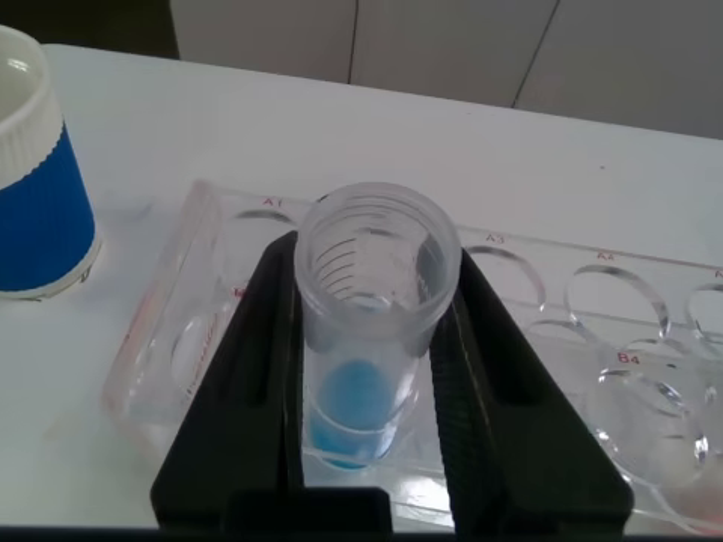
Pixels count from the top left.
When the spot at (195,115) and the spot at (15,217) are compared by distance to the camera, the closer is the spot at (15,217).
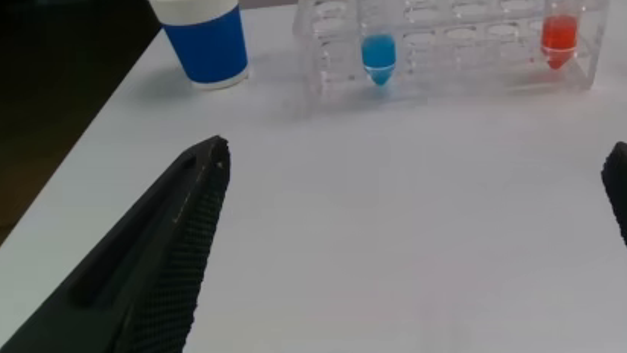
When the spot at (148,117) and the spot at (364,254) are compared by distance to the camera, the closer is the spot at (364,254).
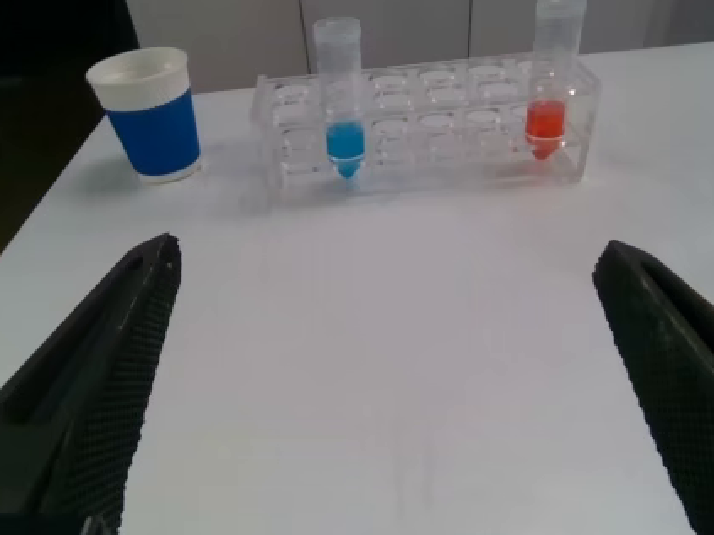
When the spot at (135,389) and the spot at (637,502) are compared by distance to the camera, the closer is the spot at (135,389).
